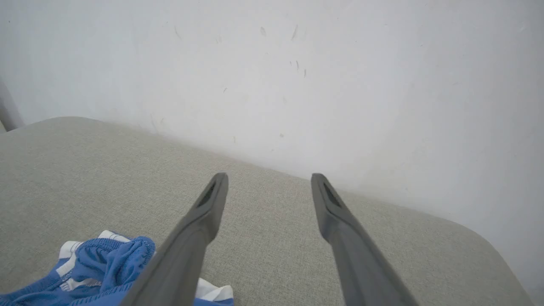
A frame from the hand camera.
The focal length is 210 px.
range offset the spot at (469, 21) behind the spot at (56, 243) ... 76 mm
the spot at (269, 187) distance to camera ... 400 mm
estimated depth of the spot at (119, 216) ... 285 mm
Euclidean the spot at (312, 34)–the spot at (119, 216) ... 436 mm
the spot at (65, 105) distance from lens ... 688 mm
the spot at (478, 28) depth from viewpoint ... 316 mm
range to the spot at (312, 34) ... 390 mm
